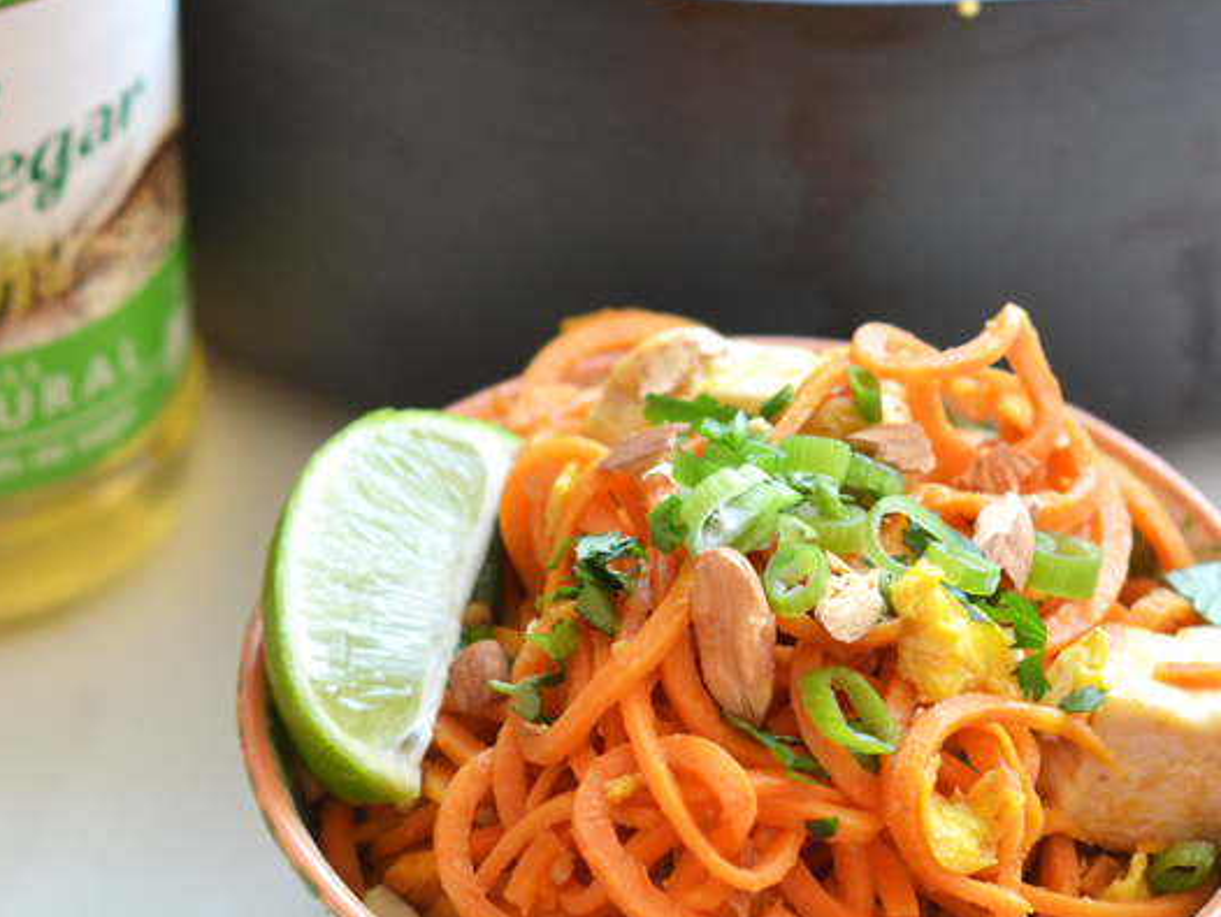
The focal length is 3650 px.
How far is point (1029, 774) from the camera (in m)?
0.417
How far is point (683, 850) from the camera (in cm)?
41.2
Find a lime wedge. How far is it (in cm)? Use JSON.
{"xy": [377, 590], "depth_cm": 43.6}
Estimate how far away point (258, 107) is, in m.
0.515
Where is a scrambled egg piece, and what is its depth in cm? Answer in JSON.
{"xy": [948, 641], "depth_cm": 40.9}
